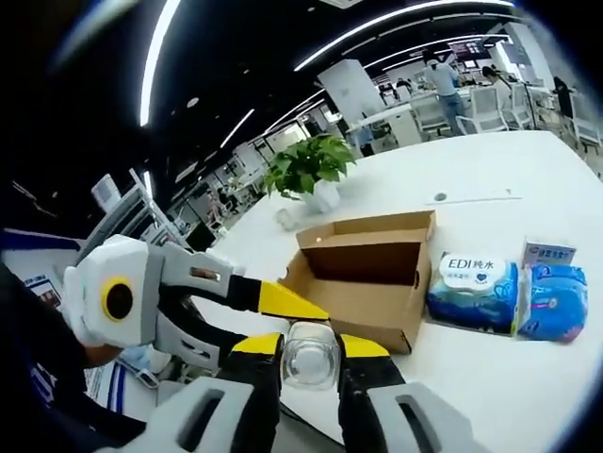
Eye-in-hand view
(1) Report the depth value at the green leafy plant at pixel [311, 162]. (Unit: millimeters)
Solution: About 681 mm
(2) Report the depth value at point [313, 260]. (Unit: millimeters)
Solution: About 484 mm
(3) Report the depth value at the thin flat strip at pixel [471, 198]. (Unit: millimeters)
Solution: About 384 mm
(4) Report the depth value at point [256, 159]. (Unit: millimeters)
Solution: About 5646 mm
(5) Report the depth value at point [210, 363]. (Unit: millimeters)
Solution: About 110 mm
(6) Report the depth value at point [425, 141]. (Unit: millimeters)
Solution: About 2443 mm
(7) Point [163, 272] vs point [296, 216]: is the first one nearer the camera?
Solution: Yes
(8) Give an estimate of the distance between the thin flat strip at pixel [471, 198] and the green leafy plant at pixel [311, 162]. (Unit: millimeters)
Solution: About 539 mm
